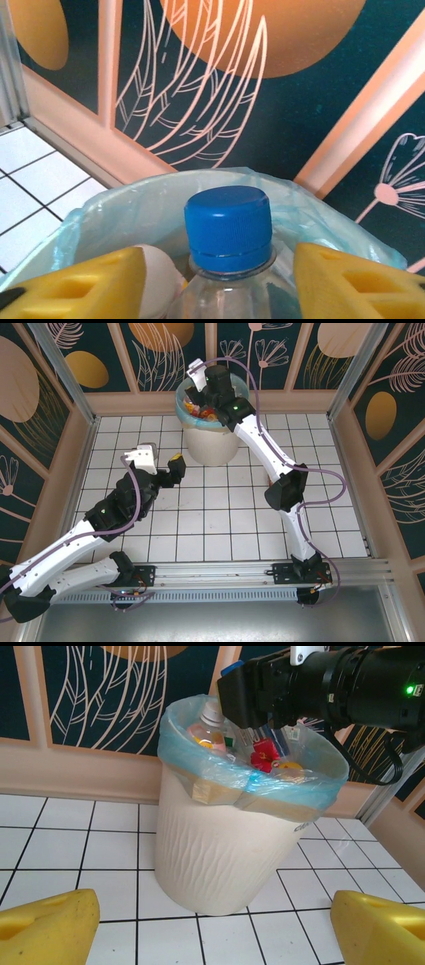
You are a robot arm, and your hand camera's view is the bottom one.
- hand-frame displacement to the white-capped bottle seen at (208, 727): Left: 1 cm, up: 1 cm and forward: 27 cm
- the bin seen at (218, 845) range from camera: 34 cm
